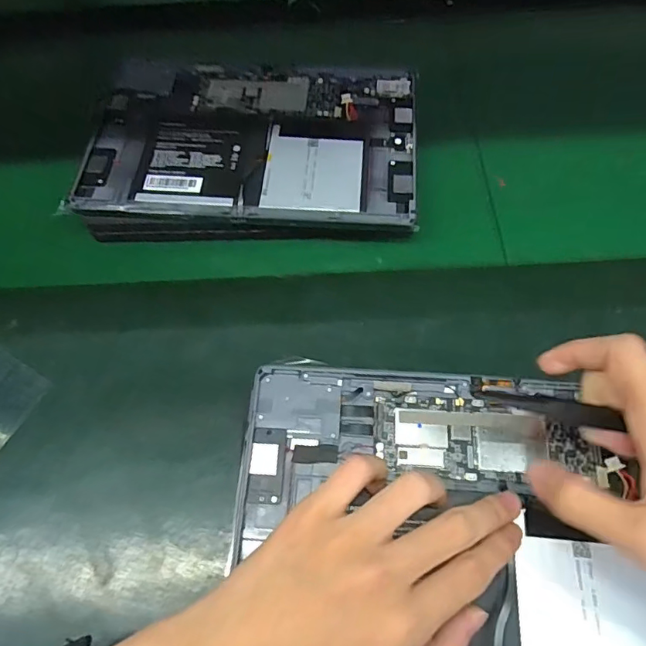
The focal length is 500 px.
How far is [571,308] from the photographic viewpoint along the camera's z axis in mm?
340

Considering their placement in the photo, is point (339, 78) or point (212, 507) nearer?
point (212, 507)

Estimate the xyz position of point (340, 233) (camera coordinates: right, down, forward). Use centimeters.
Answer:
(1.3, -6.6, 37.1)

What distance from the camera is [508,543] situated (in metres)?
0.24

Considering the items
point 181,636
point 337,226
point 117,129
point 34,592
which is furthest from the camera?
point 117,129

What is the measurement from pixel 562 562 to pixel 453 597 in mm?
75

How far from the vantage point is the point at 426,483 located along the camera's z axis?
221 mm

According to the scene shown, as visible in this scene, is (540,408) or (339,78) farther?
(339,78)

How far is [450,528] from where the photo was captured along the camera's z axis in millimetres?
222

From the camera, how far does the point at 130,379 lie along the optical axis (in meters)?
0.32

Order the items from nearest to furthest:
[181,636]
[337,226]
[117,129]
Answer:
[181,636] → [337,226] → [117,129]

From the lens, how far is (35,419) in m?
0.32

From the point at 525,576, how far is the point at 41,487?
27.3 centimetres

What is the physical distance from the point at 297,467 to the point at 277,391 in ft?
0.14

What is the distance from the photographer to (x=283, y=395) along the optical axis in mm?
290

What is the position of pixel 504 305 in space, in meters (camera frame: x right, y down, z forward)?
(0.124, -0.012, 0.344)

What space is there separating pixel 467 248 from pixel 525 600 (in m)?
0.23

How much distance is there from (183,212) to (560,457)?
0.966 ft

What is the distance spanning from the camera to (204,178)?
0.38 meters

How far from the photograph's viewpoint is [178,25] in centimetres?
66.9

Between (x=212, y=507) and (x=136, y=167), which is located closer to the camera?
(x=212, y=507)

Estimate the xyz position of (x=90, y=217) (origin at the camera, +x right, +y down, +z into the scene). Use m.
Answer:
(-0.172, -0.078, 0.371)

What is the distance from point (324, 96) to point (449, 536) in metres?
0.35
